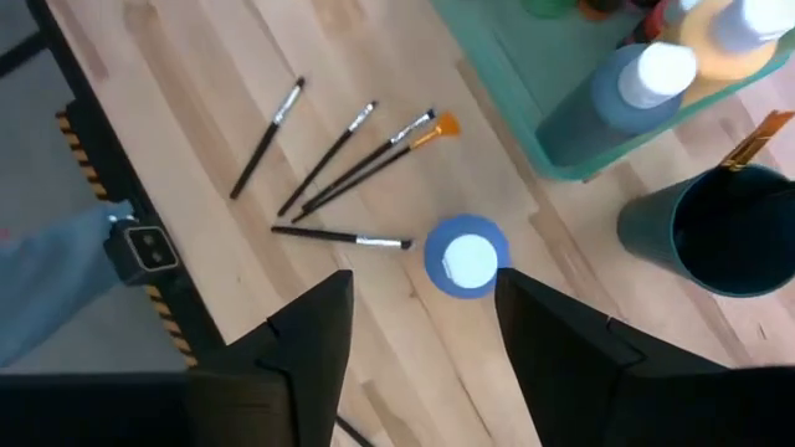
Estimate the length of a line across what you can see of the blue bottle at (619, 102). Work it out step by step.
True size ≈ 4.3 cm
Edge pixels: (597, 69), (640, 133)
Size in the image = √((640 − 597)² + (133 − 69)²) = 77 px
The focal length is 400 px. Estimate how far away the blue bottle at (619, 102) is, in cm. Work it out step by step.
Depth = focal length × true size / size in the image = 400 × 4.3 / 77 = 22.3 cm
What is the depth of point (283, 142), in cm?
38.3
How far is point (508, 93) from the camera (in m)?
0.361
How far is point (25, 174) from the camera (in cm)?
136.2
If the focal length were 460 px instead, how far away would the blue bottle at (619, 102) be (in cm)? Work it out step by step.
Depth = focal length × true size / size in the image = 460 × 4.3 / 77 = 25.7 cm
